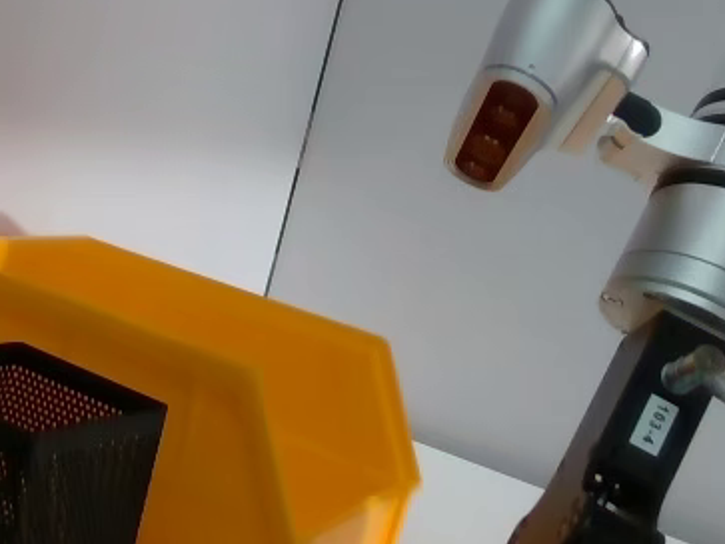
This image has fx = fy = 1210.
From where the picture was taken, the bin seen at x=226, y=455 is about 45.9 centimeters away.
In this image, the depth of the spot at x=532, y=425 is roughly 87.9 centimeters.
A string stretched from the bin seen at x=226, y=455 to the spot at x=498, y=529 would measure 32.2 centimeters.
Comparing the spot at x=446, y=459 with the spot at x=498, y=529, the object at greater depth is the spot at x=446, y=459.
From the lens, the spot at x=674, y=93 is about 84.2 centimeters away.
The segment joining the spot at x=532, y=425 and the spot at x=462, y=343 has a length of 7.5 centimeters.
